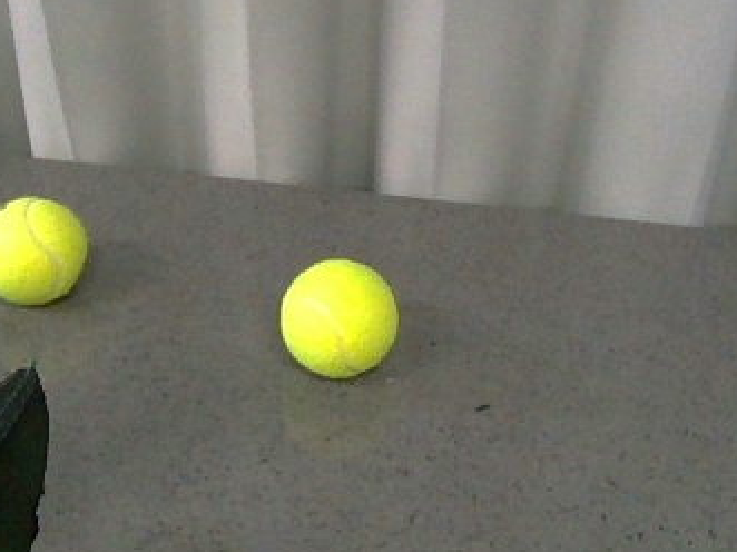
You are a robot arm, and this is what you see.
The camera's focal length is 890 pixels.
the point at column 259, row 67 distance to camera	64.7 centimetres
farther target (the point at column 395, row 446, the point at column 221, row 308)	The point at column 221, row 308
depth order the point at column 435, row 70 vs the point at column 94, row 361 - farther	The point at column 435, row 70
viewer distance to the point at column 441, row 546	43.1 centimetres
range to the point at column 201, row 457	46.8 centimetres
